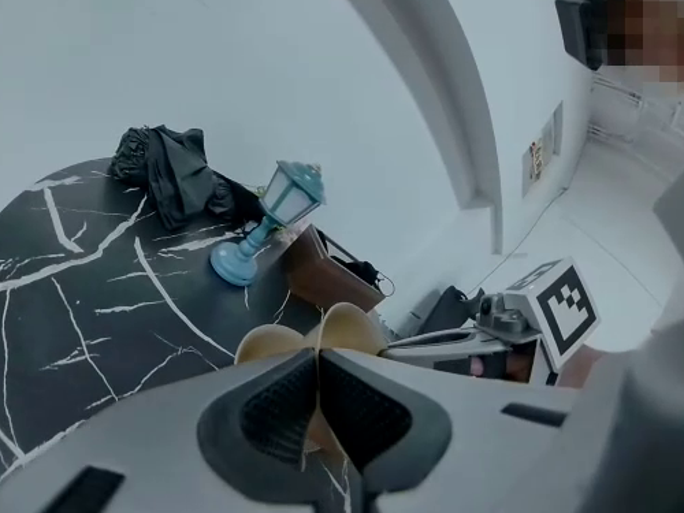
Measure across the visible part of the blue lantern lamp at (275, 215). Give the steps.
Actual span ≈ 18.8 cm
Edges: (227, 281), (312, 165)
Apparent span = sqrt((312 - 227)^2 + (281 - 165)^2) = 144 px
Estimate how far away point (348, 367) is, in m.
0.089
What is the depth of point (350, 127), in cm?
56.7
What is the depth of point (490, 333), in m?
0.140
